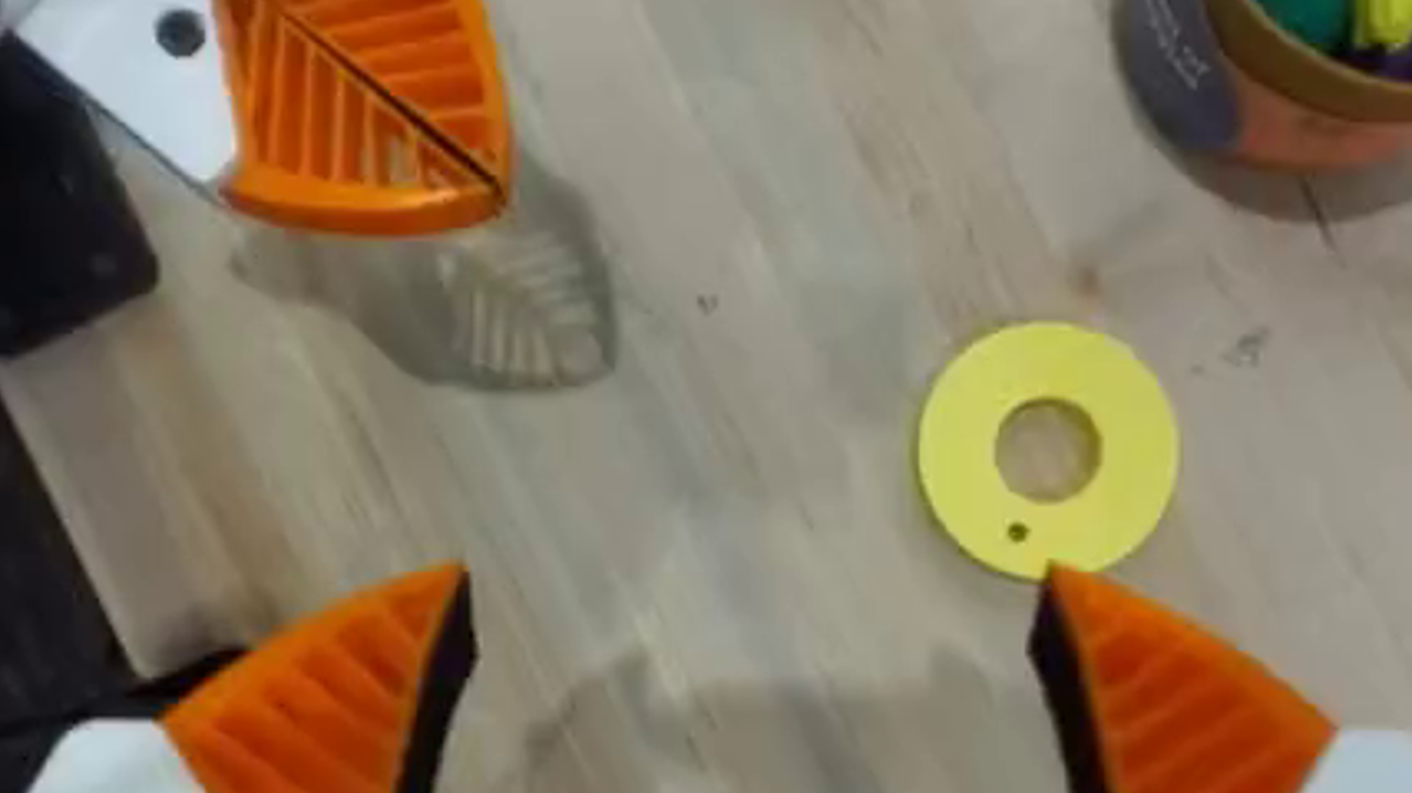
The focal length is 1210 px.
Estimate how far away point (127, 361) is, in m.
0.436
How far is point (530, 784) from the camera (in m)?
0.428
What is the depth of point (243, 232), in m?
0.436
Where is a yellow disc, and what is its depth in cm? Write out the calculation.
Pixel: (1046, 447)
Endpoints: (920, 451), (1175, 451)
Span in pixels = 1175 - 920 = 255 px
Actual span ≈ 8.7 cm
Depth = focal length · actual span / span in pixels = 1210 · 8.7 / 255 = 41.3 cm
